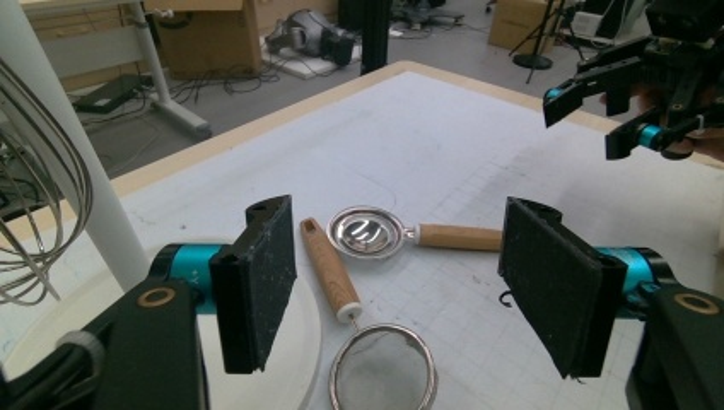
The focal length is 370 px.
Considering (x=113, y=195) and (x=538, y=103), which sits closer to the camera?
(x=113, y=195)

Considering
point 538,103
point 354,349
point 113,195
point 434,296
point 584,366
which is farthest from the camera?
point 538,103

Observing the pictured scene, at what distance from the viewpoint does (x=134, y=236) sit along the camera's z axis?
19.8cm

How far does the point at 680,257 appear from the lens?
0.357m

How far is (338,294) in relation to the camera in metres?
0.277

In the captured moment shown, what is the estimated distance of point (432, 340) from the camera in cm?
27.7

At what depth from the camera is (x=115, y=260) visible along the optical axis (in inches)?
7.65

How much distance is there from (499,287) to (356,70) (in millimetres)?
2291

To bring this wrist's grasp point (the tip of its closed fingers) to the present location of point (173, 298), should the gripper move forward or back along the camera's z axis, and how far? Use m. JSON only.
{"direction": "back", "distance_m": 0.049}

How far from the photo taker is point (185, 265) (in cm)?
7.5

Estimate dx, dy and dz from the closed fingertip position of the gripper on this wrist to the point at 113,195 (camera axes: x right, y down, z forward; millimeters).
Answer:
(-132, -10, 68)

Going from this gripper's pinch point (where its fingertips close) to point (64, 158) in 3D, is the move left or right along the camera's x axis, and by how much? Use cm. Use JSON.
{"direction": "left", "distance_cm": 13.7}

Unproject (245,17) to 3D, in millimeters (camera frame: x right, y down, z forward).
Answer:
(-646, -1031, 2047)

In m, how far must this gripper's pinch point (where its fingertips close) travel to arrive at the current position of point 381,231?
0.240

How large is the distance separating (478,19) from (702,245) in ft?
12.035

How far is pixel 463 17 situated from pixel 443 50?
2.938ft

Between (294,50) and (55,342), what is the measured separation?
247.3 centimetres

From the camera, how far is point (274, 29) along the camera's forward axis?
2.561 meters

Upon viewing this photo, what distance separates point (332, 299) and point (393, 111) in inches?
14.71

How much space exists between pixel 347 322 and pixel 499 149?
1.116ft

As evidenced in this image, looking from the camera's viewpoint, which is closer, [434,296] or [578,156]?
[434,296]

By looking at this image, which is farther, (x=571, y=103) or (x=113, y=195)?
(x=571, y=103)

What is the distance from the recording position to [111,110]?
187.7 cm

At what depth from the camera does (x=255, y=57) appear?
2.225m

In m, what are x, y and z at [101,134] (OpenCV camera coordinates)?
(-1.204, -0.320, 1.701)

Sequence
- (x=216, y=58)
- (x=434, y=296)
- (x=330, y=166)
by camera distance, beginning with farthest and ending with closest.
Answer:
(x=216, y=58)
(x=330, y=166)
(x=434, y=296)

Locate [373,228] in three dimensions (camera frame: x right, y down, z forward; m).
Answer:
(0.011, 0.024, 0.353)
